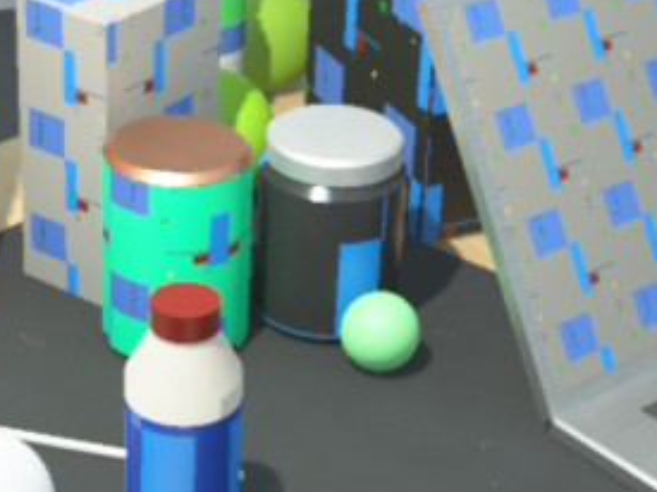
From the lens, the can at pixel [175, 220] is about 96 cm away.
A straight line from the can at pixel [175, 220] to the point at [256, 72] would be 33 cm long.
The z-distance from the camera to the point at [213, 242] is 97 cm.
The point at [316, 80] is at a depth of 122 cm.
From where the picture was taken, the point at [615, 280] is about 100 cm away.
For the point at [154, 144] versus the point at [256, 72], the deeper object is the point at [256, 72].
